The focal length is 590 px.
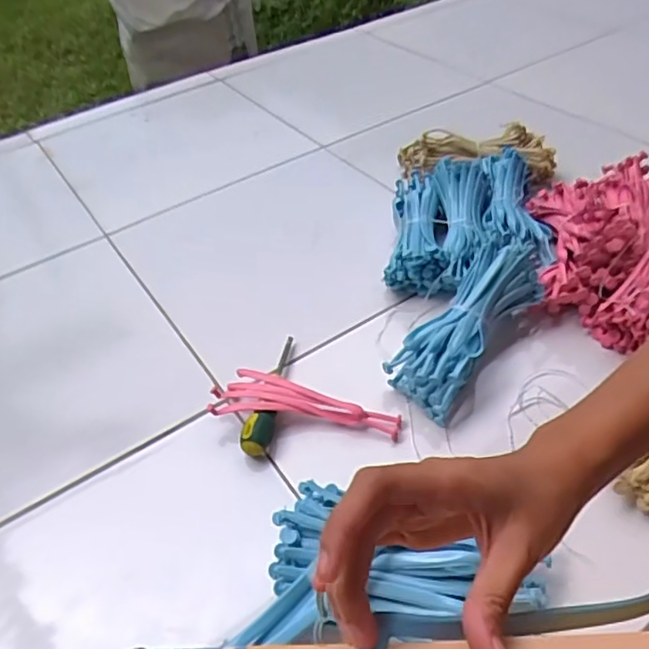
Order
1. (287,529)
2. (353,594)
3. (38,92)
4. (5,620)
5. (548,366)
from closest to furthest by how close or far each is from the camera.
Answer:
(353,594), (287,529), (5,620), (548,366), (38,92)

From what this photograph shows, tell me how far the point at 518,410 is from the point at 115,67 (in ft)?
6.184

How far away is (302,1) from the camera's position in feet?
6.870

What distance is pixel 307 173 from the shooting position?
0.979 metres

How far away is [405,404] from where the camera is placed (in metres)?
0.626

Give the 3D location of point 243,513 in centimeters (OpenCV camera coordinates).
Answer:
(-8.7, 20.2, 63.2)

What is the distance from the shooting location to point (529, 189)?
0.861 meters

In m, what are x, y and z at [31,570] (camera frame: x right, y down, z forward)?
(-0.277, 0.233, 0.562)

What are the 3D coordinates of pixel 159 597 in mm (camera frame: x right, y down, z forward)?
(-169, 280, 609)

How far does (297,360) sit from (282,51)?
870mm

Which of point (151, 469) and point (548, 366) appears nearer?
point (151, 469)

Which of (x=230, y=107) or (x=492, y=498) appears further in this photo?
(x=230, y=107)

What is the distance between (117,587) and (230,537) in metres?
0.119

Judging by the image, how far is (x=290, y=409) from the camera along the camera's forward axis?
1.965 feet

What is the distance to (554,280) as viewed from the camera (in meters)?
0.683

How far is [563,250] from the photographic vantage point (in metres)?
0.665

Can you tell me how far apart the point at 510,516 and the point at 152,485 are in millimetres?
446

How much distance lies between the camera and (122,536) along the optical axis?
0.597 meters

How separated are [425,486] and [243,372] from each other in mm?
412

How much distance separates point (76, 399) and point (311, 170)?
1393mm

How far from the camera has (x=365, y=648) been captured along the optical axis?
22.7 centimetres

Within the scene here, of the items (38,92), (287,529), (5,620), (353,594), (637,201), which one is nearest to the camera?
(353,594)

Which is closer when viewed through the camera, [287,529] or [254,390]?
[287,529]
